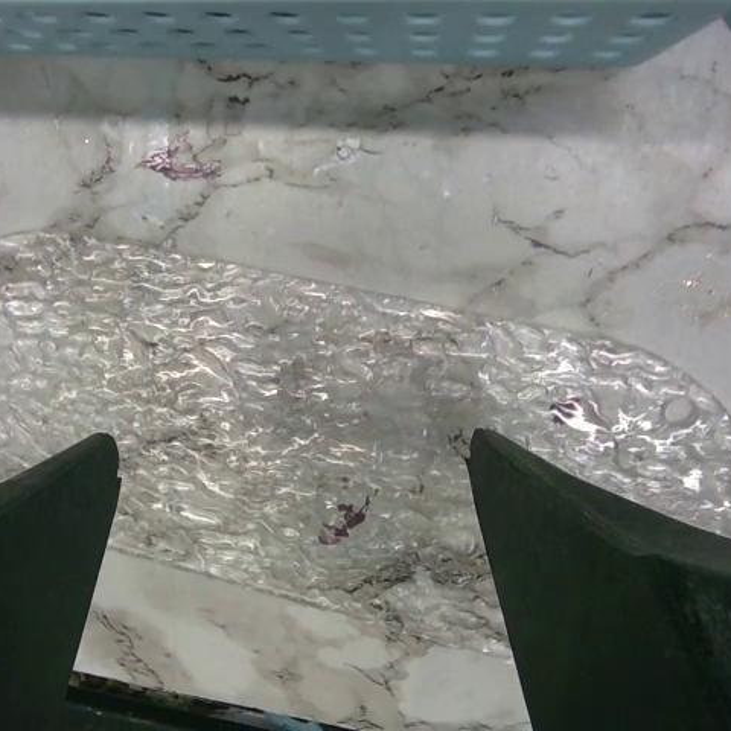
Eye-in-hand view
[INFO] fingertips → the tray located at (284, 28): 10.4 centimetres.
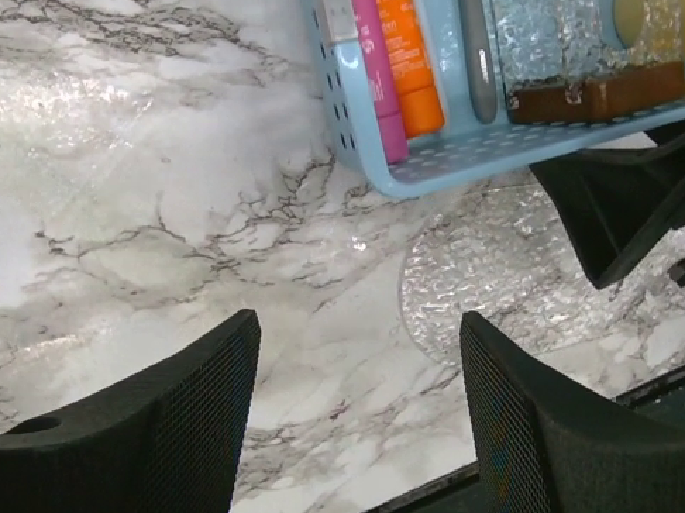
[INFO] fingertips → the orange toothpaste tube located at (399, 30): 16.9 centimetres.
